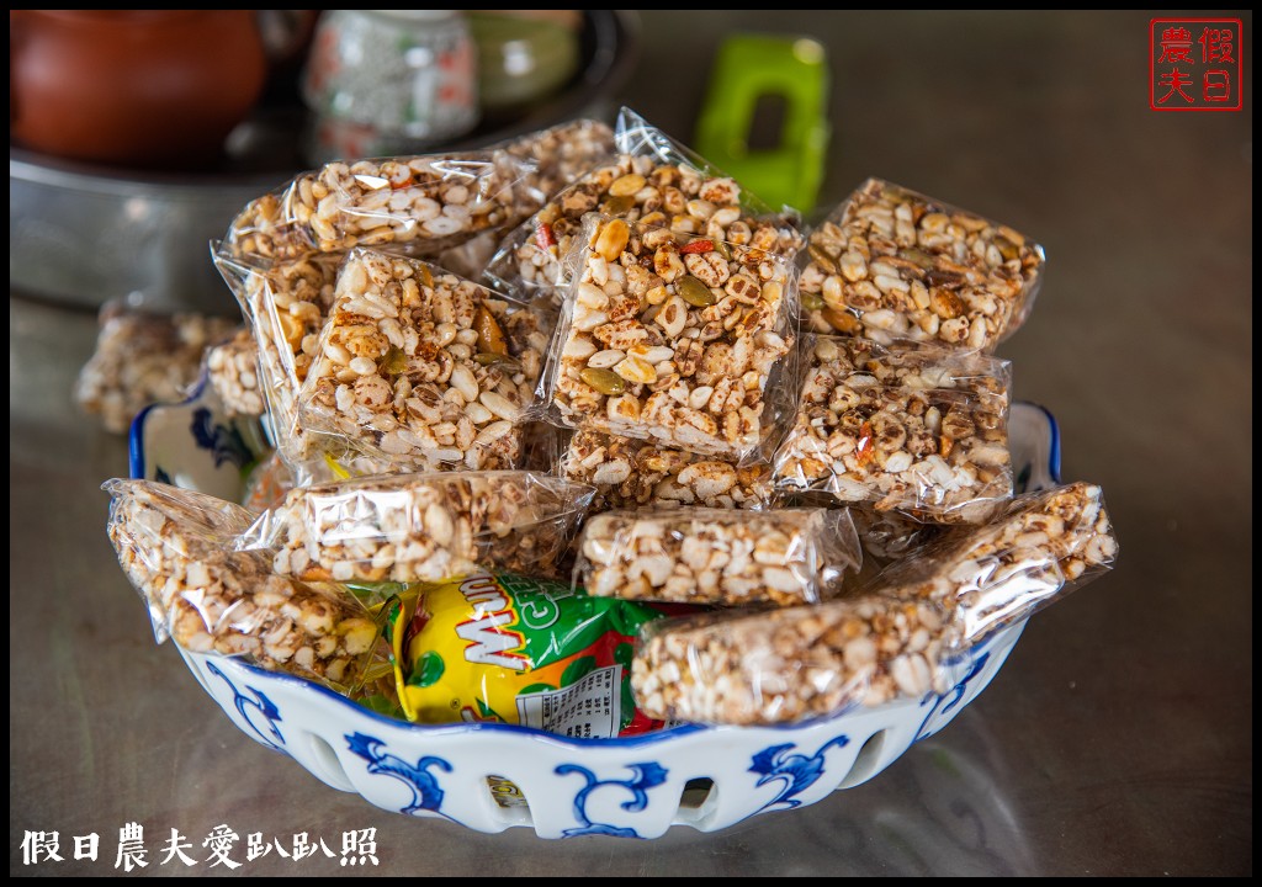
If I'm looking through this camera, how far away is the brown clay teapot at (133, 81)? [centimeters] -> approx. 64.3 cm
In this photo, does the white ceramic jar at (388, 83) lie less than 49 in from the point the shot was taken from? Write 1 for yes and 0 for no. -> 1
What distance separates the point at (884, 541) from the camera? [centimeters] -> approx. 48.5 cm
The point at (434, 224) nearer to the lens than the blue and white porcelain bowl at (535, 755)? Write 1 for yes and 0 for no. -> 0
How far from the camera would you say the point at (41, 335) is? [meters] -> approx. 0.662 m
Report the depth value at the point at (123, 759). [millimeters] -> approx. 521 mm
